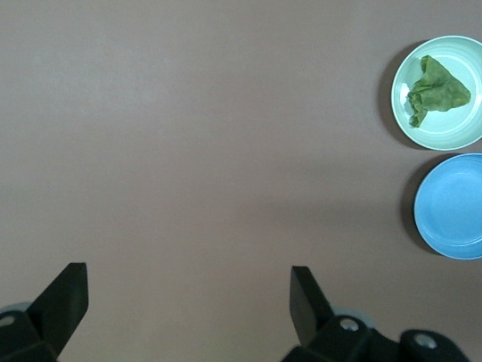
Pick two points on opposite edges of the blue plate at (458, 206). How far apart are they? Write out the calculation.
Actual span ≈ 18.8 cm
Opposite edges: (453, 157), (453, 258)
Apparent span = 258 − 157 = 101 px
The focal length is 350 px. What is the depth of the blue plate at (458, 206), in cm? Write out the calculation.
Distance from the camera = focal length × actual span ÷ apparent span = 350 × 18.8 ÷ 101 = 65.1 cm
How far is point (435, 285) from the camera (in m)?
0.658
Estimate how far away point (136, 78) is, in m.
0.623
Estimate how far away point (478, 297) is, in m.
0.659
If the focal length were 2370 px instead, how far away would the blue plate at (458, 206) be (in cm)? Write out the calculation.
Distance from the camera = focal length × actual span ÷ apparent span = 2370 × 18.8 ÷ 101 = 441.1 cm
